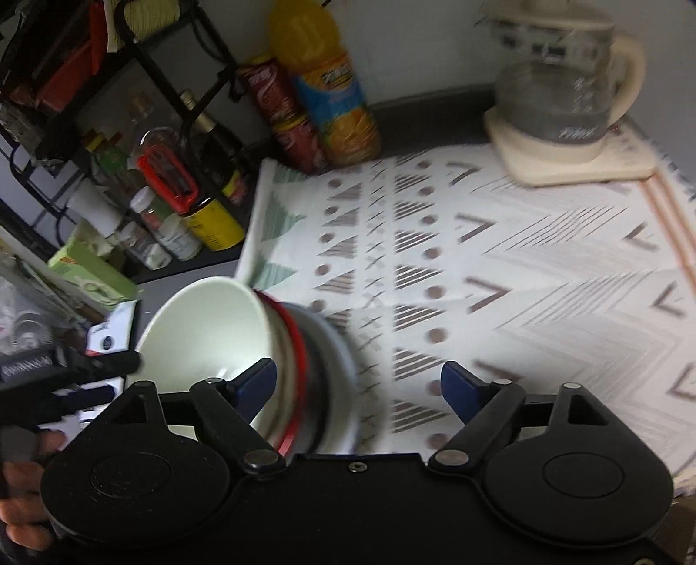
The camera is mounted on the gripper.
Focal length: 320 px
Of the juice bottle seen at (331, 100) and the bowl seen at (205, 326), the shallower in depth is the bowl.
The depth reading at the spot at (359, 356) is 11 inches.
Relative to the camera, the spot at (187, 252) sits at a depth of 17 inches.
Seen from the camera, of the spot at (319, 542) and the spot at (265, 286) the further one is the spot at (265, 286).
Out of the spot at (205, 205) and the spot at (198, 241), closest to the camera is the spot at (205, 205).
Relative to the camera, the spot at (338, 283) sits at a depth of 13 inches.
